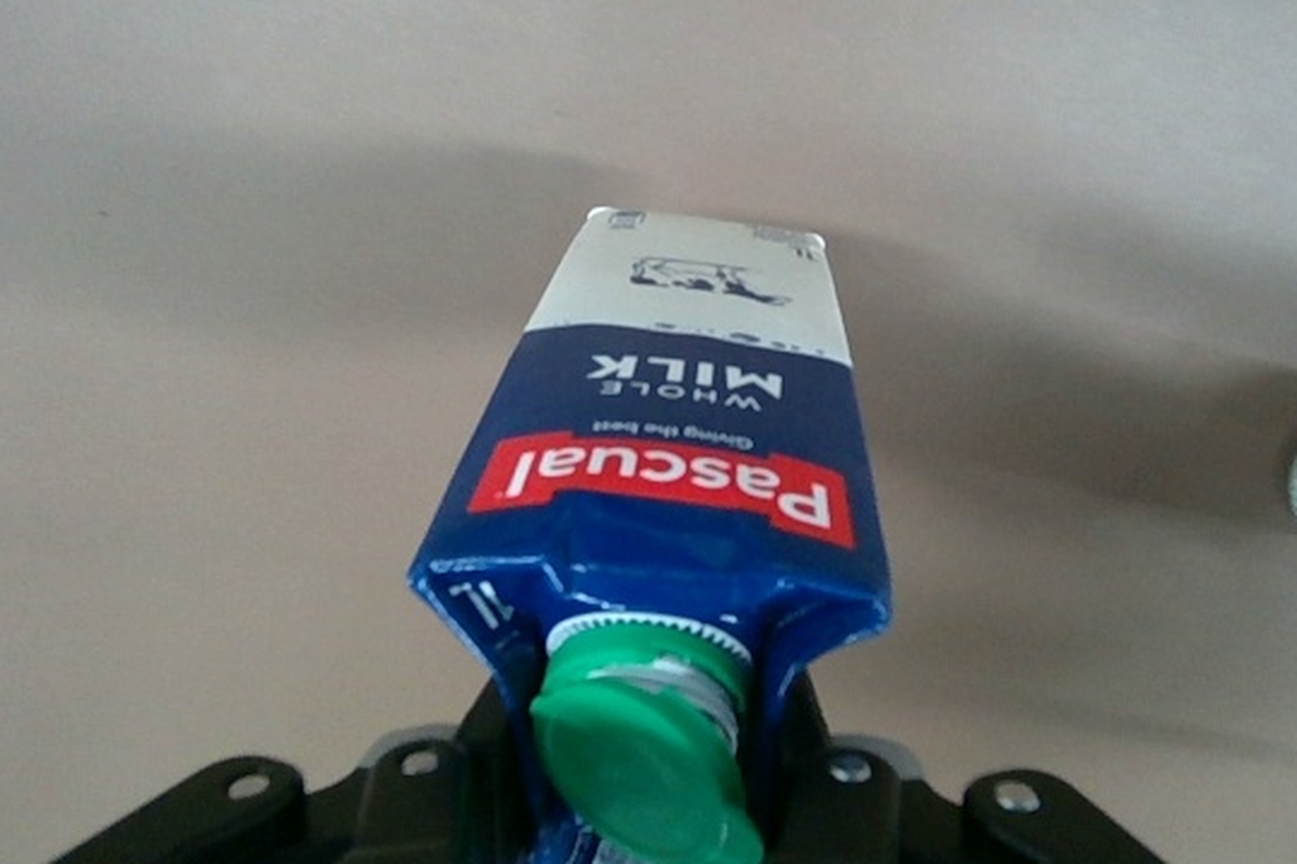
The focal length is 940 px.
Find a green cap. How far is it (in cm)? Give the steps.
Location: (641, 759)
Opposite edges: (634, 623), (654, 863)
Apparent span = √((654 - 634)² + (863 - 623)²) = 241 px
Actual span ≈ 3.1 cm
Depth = focal length · actual span / apparent span = 940 · 3.1 / 241 = 12.1 cm
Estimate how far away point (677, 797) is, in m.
0.114
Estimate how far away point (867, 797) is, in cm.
11.0
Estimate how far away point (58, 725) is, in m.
0.497
